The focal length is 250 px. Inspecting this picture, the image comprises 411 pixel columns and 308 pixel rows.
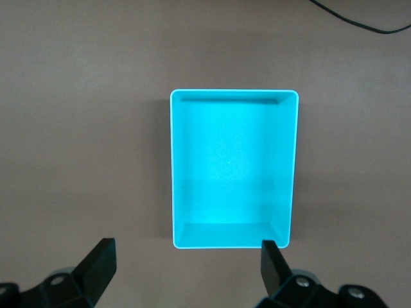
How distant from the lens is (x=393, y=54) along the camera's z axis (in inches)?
21.46

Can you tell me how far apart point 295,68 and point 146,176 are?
42.0 cm

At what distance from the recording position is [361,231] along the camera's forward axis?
2.007 feet

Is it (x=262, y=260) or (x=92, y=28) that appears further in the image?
(x=92, y=28)

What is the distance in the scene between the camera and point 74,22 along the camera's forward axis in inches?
20.82

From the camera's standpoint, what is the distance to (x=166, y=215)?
23.66 inches

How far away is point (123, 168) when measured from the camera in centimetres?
58.2

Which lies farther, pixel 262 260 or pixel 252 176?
pixel 252 176

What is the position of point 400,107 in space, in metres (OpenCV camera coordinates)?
(0.444, -0.109, 0.564)

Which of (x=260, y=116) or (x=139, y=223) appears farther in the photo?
(x=139, y=223)

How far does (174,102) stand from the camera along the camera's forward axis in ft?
1.565

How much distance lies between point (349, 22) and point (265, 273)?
1.966ft

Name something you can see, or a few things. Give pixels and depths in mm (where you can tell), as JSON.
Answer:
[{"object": "bin", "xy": [172, 166], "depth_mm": 474}, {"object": "thin cable", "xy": [359, 25]}]

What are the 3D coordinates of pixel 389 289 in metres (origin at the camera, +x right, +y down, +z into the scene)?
(0.471, 0.349, 0.638)

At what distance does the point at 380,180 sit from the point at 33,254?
2.868ft

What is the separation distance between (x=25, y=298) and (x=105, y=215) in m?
0.535

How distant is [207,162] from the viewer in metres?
0.577

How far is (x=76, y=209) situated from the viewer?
0.597 meters
